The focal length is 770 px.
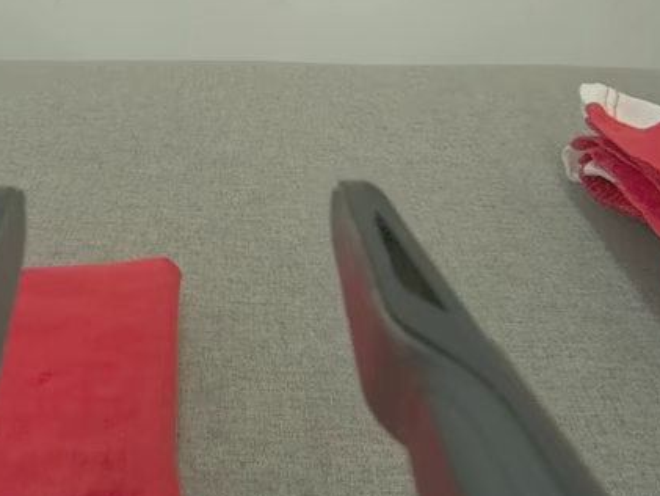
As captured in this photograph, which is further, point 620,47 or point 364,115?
point 620,47

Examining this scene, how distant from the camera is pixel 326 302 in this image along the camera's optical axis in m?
0.285

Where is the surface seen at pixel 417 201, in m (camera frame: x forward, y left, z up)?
(0.346, -0.037, 0.021)

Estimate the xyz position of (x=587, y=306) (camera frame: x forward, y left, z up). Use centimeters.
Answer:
(30.2, -9.2, -2.1)

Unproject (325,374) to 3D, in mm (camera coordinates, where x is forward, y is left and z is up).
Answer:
(259, 2, -41)

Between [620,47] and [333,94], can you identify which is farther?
[620,47]

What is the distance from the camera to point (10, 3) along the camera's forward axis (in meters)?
0.597

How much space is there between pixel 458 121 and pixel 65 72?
23.1cm

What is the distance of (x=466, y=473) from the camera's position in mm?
76

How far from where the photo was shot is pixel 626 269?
1.059ft

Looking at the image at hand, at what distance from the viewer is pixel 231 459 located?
232 mm

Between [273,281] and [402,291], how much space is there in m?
0.197

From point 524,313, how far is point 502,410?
221 mm

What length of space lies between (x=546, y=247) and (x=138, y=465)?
19.4 centimetres

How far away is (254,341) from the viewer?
0.875 ft

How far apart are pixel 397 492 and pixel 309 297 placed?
0.081m

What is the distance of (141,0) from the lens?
60.9 cm

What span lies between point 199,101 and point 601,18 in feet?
1.311

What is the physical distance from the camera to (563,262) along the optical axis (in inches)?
12.65

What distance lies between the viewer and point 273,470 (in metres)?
0.231
